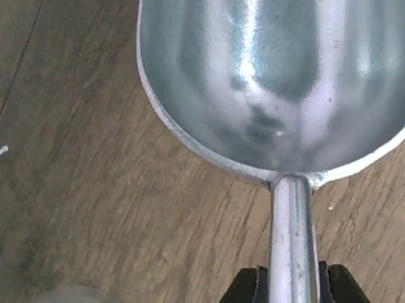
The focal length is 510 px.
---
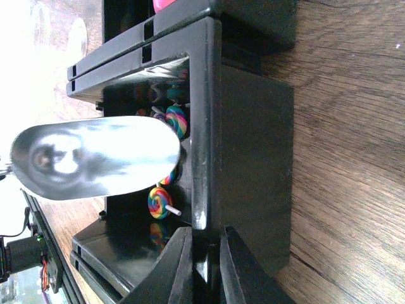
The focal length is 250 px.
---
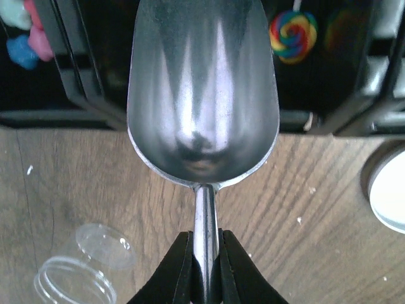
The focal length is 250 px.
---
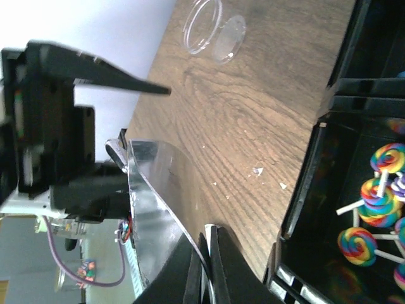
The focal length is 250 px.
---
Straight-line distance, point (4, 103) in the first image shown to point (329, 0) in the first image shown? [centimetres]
25 cm
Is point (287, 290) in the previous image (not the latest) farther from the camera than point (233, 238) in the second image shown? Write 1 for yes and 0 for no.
1
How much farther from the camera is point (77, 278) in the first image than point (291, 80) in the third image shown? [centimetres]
14 cm
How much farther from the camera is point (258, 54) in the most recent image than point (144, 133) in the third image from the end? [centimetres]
16 cm
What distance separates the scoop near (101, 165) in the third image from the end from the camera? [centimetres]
18 cm
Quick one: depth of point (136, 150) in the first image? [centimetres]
28 cm
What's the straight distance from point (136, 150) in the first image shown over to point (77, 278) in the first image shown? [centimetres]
8 cm
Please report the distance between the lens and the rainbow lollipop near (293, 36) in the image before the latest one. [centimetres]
14 cm
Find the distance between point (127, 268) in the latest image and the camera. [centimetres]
56 cm
